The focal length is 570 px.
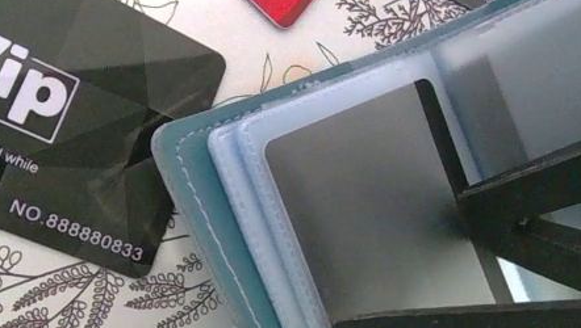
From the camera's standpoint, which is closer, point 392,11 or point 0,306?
point 0,306

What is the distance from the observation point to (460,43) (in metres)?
0.149

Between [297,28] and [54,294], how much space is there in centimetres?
8.3

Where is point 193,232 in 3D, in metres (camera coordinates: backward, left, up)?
(-0.111, 0.019, -0.014)

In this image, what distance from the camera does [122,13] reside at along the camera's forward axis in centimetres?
12.2

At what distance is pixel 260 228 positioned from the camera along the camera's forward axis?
0.113 metres

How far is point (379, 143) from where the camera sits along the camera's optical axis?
0.439 feet

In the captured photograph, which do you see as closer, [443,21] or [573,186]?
[573,186]

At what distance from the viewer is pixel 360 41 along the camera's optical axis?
15.0 cm

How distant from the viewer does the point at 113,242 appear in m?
0.112

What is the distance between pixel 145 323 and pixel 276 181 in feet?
0.130

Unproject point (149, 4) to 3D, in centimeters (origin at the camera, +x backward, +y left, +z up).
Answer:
(-12.5, 3.1, 3.5)

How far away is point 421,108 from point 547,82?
0.098ft

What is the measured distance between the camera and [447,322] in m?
0.083

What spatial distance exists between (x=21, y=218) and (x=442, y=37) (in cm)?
11.0

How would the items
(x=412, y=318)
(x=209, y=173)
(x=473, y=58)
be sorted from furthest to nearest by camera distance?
1. (x=473, y=58)
2. (x=209, y=173)
3. (x=412, y=318)

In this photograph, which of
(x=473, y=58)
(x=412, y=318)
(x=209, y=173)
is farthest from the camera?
(x=473, y=58)

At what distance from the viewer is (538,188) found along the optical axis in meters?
0.125

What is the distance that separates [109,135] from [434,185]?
7.7 centimetres

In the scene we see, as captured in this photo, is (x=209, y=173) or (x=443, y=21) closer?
(x=209, y=173)

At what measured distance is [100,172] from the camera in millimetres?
113

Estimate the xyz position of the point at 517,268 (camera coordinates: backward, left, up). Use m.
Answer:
(-0.150, -0.058, -0.027)

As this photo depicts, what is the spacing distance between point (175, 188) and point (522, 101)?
8.9 cm
